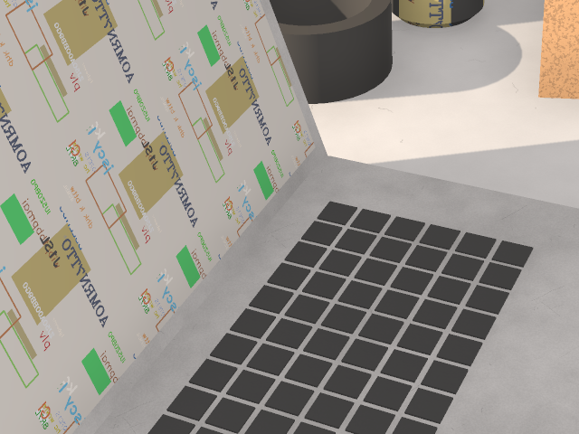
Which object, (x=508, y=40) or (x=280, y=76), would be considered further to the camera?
(x=508, y=40)

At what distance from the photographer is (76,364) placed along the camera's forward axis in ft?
1.662

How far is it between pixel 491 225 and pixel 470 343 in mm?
92

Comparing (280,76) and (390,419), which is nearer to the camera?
(390,419)

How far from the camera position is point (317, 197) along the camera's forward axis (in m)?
0.646

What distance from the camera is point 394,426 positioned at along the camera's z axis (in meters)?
0.506

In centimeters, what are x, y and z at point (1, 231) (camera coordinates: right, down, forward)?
(-11.3, 0.6, 47.5)

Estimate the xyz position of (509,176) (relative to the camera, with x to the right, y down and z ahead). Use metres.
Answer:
(0.123, -0.022, 0.671)

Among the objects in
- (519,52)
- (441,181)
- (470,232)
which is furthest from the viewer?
(519,52)

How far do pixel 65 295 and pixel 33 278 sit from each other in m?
0.020

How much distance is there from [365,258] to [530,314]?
3.48 inches

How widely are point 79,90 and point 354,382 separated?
17.3 cm

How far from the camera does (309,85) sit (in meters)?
0.742

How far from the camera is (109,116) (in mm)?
531

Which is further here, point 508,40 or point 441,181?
point 508,40

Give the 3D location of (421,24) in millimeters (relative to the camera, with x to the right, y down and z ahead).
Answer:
(89, -130, 819)

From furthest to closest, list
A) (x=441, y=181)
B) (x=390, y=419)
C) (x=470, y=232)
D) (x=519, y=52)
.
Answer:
1. (x=519, y=52)
2. (x=441, y=181)
3. (x=470, y=232)
4. (x=390, y=419)

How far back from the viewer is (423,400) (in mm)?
516

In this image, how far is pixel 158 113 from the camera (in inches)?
22.02

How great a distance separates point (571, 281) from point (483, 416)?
0.101 metres

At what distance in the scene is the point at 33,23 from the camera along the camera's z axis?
1.624 ft

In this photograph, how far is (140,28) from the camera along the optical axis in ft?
1.809

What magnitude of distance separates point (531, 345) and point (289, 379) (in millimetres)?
110
